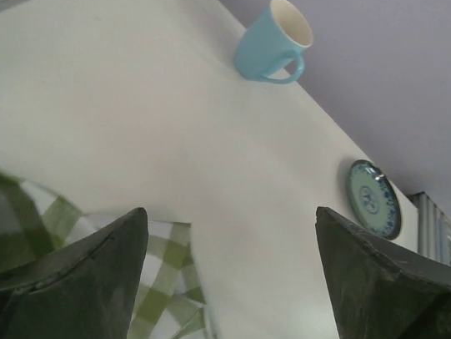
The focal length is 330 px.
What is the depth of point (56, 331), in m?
0.072
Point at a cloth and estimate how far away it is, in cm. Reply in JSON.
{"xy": [19, 220], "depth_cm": 23.9}
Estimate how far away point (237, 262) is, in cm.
36.8
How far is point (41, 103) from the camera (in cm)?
30.7
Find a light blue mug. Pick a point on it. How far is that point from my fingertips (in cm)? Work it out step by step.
Where the fingertips would meet: pixel (231, 215), depth: about 14.9 cm
Light blue mug: pixel (275, 41), depth: about 43.9 cm
Forward = object depth - fingertip depth = 43.9 - 14.9 = 29.0 cm
Right of the fingertips: about 5.6 cm
Down from the fingertips: about -20.0 cm
Straight-line distance = sqrt(forward^2 + right^2 + down^2) = sqrt(29.0^2 + 5.6^2 + (-20.0)^2) = 35.7 cm
